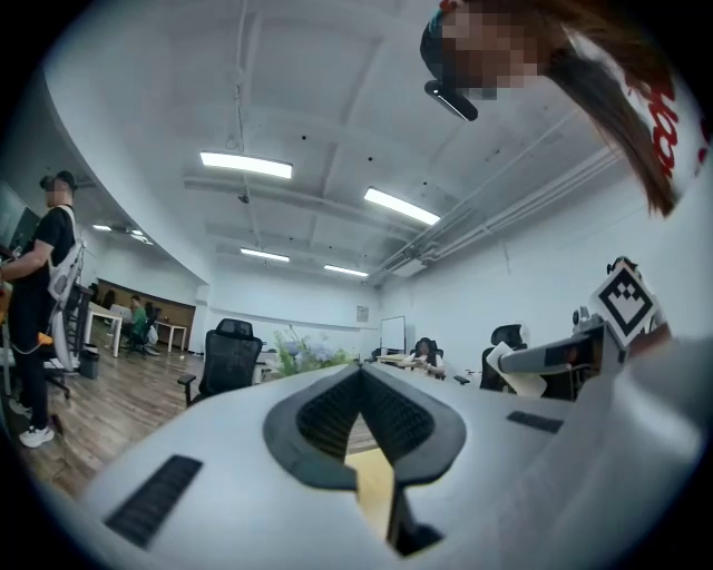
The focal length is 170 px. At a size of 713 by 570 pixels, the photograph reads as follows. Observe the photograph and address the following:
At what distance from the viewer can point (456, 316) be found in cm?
301.4

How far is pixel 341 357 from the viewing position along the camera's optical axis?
0.314m

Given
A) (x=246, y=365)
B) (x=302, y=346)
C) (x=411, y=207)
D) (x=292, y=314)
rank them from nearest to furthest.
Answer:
(x=302, y=346) → (x=246, y=365) → (x=411, y=207) → (x=292, y=314)

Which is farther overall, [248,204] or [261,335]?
[261,335]

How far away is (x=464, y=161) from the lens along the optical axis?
2.044 m

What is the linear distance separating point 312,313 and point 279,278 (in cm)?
149.7

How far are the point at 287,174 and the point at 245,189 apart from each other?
5.223ft

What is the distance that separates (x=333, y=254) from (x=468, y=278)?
3.269 meters

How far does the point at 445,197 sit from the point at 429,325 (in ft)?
9.053

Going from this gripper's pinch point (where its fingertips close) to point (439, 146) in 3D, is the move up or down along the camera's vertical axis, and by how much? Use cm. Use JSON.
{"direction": "up", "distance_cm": 208.7}

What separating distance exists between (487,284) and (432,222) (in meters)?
1.495

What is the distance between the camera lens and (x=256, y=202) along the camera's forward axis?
288.8 cm

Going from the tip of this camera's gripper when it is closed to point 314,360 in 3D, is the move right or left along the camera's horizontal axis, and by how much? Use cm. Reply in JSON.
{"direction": "left", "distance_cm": 8.4}

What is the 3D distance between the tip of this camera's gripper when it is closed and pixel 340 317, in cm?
538.0

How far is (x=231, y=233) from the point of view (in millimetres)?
3556

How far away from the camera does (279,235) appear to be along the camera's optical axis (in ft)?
12.889

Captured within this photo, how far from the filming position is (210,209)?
2.903m

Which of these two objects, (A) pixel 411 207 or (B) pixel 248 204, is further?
(B) pixel 248 204

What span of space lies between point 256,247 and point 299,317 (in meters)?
2.354

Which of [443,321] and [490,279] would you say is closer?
[490,279]

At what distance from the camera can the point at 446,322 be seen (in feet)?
10.577

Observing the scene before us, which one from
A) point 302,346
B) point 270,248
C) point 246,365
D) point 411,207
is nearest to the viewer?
point 302,346

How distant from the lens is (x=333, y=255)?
174.91 inches

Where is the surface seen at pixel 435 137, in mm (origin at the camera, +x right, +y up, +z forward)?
(1106, 2078, 1780)

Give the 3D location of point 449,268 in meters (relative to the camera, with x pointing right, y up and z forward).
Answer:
(2.038, 0.339, 3.392)

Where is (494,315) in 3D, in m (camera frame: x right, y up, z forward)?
(2.269, -0.520, 2.287)

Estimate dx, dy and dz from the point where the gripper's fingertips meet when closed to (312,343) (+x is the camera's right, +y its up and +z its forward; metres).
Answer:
(-0.089, -0.056, 0.184)
